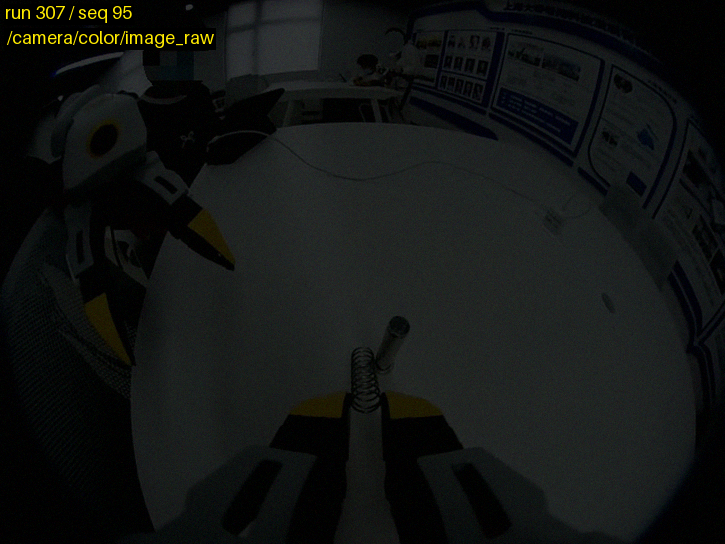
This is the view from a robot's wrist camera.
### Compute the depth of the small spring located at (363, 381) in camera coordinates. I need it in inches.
5.9 in, roughly.

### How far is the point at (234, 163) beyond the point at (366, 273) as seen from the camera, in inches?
About 5.5 in.

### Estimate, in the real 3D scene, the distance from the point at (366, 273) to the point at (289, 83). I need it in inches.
~108.6 in

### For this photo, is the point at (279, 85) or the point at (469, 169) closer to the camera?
The point at (469, 169) is nearer the lens.

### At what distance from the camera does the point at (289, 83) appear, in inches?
Approximately 71.6 in.

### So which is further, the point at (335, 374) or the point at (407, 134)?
The point at (407, 134) is the more distant one.

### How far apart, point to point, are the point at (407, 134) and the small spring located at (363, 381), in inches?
They're about 23.5 in apart.

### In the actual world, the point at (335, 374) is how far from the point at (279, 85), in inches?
Around 112.2 in.

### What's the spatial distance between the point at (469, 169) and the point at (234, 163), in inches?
18.3 in

